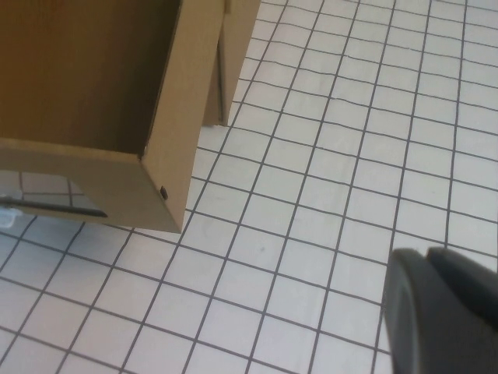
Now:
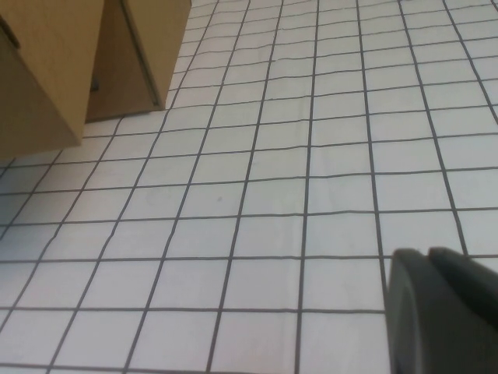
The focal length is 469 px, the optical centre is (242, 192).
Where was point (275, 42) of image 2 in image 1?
[338, 72]
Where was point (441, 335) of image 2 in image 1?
on the gripper
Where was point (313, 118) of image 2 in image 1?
[354, 185]
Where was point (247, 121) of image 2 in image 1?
[296, 168]
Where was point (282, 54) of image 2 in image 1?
[342, 91]
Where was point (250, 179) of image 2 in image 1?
[290, 236]
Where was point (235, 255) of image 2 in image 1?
[267, 311]
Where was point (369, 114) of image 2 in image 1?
[401, 198]
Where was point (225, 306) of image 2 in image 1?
[254, 357]
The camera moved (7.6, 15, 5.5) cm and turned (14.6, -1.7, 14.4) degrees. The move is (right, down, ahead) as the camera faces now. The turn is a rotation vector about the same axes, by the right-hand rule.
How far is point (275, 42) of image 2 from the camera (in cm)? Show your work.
Match in image 1: (338, 72)
Lens distortion: small
Without the rotation = (338, 72) rotated by (-14.6, 1.7, -14.4) degrees = (331, 172)
Shift in y = 172 − 42 = 130 px
Pixels from centre = 172 − 192 = -20 px
Depth = (focal length × move down − pixels from centre × move ahead) ÷ shift = (469 × 15 − (-20) × 5.5) ÷ 130 = (7035 − (-110)) ÷ 130 = 7145 ÷ 130 = 55.0 cm
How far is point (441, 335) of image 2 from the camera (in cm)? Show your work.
Match in image 1: it moves with the camera, so can't triangulate
Depth by eye ≈ 7.6 cm
